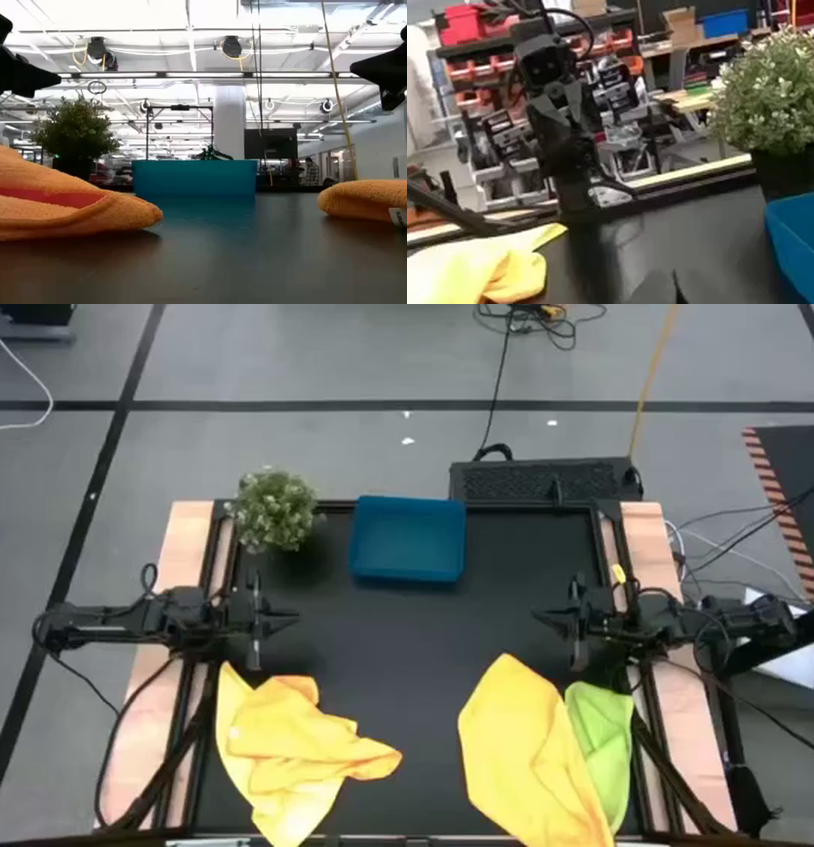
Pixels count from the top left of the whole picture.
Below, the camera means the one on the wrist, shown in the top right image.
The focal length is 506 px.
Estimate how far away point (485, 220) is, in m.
0.749
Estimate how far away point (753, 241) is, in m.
0.581
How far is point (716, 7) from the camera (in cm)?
448.2
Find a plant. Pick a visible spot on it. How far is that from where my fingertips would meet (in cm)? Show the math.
Where the fingertips would meet: at (671, 288), depth ≈ 10.9 cm
Plant: at (788, 97), depth ≈ 55.1 cm
Forward = object depth - fingertip depth = 55.1 - 10.9 = 44.2 cm
Right of the fingertips ≈ 17.1 cm
Down from the fingertips ≈ -13.3 cm
Total distance = √(forward² + right² + down²) = √(44.2² + 17.1² + (-13.3)²) = 49.2 cm
